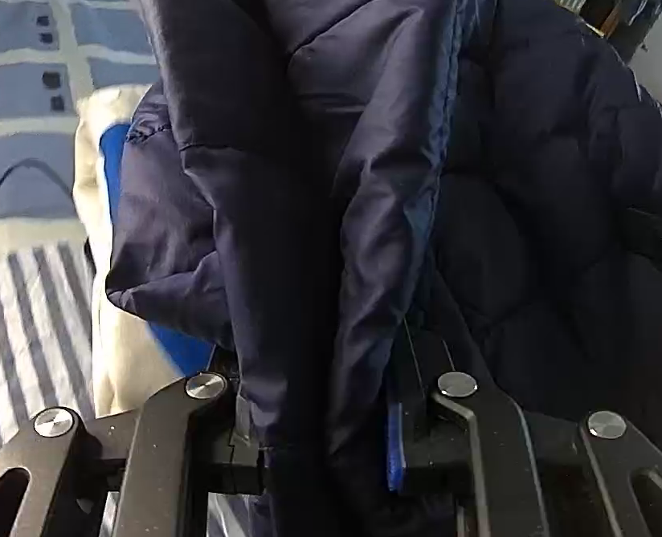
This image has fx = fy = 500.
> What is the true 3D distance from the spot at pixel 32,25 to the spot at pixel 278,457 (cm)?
About 69 cm apart.
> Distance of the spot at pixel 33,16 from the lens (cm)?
Somewhere near 54 cm.
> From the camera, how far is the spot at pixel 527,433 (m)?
The camera is 0.07 m from the spot at pixel 527,433.
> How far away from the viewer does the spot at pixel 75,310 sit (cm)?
Close to 32 cm.
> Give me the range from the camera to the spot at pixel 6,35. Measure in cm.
About 49 cm.
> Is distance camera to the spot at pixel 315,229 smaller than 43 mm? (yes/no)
No.
